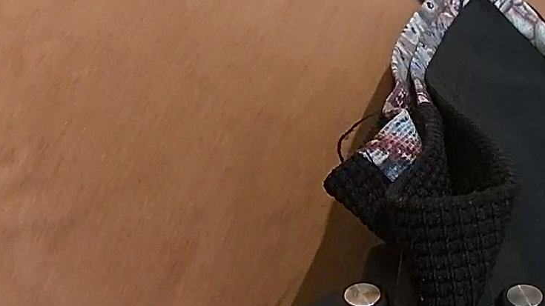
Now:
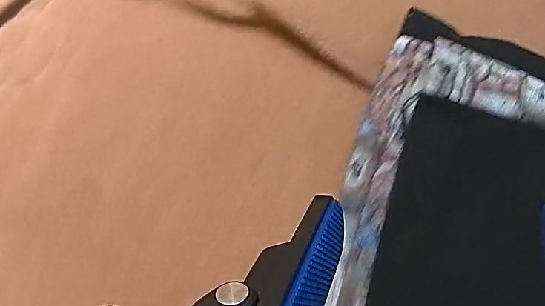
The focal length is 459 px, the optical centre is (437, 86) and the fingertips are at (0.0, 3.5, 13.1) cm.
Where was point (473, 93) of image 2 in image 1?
[508, 9]
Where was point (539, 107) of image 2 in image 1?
[544, 37]
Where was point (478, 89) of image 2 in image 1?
[512, 9]
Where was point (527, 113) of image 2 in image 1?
[536, 38]
